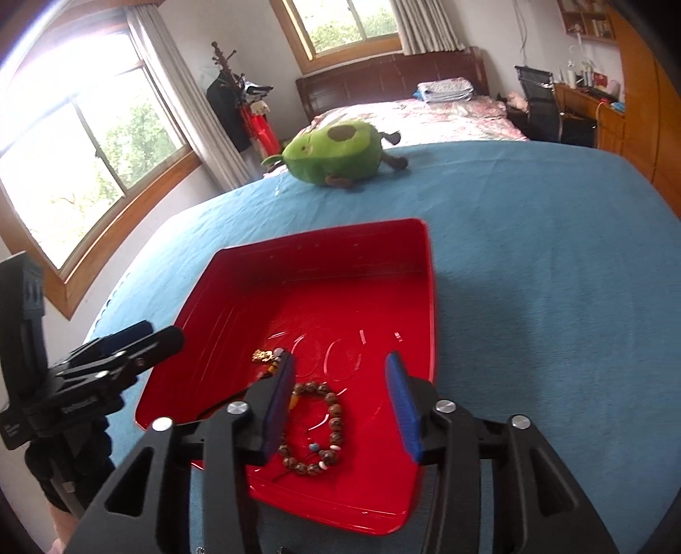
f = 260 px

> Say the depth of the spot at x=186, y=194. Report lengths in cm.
156.0
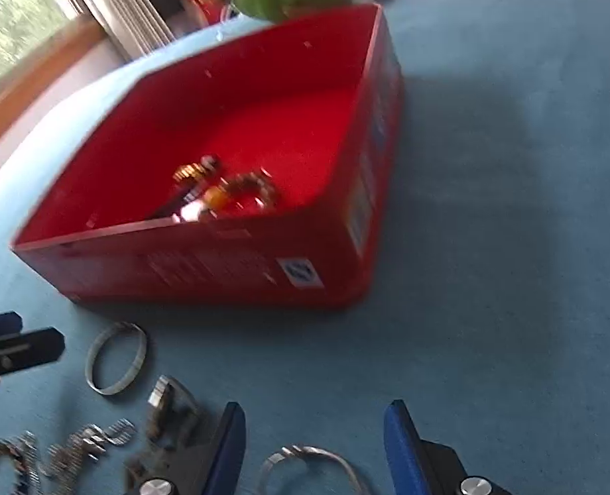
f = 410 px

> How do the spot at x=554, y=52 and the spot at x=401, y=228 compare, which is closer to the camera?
spot at x=401, y=228
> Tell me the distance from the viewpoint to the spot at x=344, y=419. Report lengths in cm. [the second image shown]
15.6
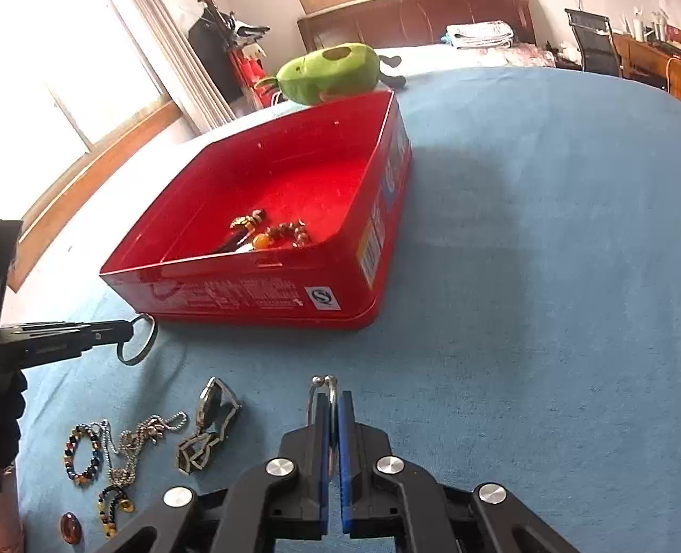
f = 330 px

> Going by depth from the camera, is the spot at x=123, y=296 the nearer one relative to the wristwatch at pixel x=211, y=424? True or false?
false
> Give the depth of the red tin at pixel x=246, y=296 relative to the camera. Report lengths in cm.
19.6
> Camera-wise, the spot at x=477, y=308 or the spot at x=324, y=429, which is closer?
spot at x=324, y=429
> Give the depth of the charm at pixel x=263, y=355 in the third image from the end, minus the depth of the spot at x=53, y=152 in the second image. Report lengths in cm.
-33.1
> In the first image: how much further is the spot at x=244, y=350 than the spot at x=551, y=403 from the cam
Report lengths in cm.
13.6
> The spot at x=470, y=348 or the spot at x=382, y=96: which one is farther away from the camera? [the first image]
spot at x=382, y=96
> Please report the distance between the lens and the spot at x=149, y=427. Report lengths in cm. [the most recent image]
19.0
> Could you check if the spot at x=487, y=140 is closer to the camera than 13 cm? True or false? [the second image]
false
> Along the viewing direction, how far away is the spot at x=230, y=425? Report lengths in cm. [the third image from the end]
6.5
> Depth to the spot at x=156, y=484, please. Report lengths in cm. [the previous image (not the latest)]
7.0
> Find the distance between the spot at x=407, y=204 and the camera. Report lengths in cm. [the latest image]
26.0
